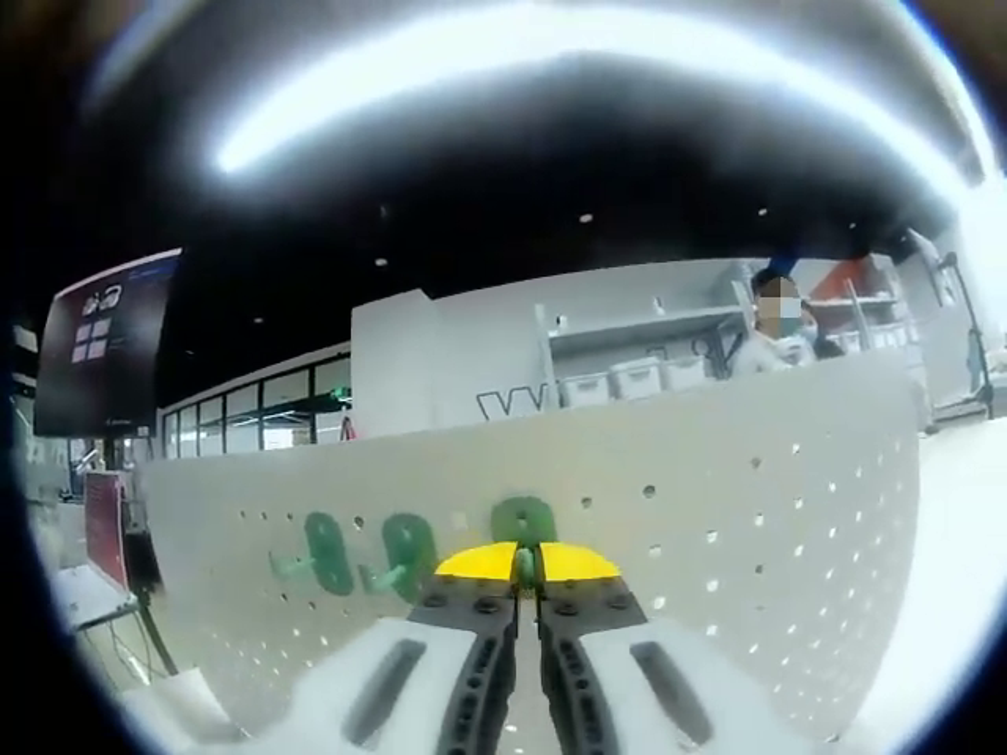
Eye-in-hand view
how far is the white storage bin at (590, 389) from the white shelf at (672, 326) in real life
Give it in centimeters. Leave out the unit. 82.7
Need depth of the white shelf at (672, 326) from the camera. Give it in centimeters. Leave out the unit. 221.9
